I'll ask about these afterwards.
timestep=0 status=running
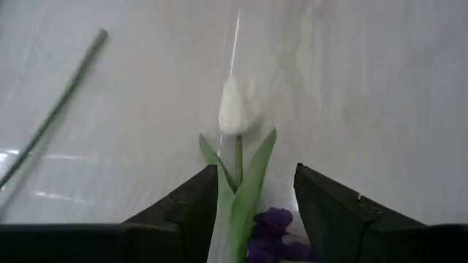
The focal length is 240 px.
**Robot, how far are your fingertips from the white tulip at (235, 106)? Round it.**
0.09 m

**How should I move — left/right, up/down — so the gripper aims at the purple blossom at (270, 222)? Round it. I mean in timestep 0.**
0.01 m to the right; 0.06 m down

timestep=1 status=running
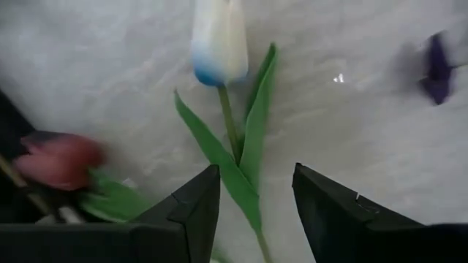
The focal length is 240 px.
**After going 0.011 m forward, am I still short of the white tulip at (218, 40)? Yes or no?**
Yes

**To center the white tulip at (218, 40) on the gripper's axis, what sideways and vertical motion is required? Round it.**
0.02 m to the left; 0.06 m up

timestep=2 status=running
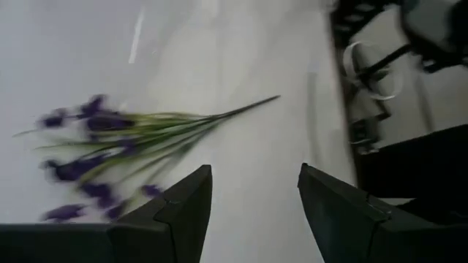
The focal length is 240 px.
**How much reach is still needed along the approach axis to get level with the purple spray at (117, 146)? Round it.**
0.19 m

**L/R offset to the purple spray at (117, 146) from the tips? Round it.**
0.17 m to the left

